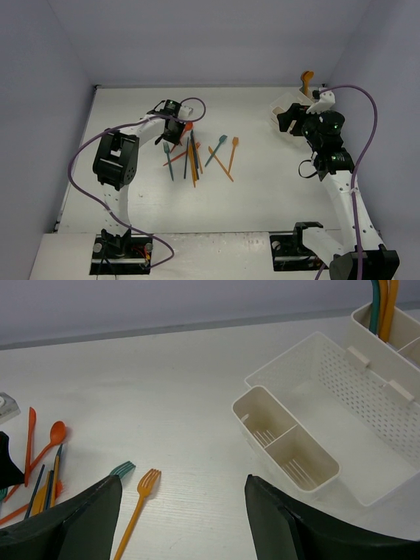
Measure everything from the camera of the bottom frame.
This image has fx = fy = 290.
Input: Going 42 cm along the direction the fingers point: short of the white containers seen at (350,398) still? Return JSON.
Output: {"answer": false}
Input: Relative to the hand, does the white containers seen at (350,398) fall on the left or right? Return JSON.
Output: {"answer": "right"}
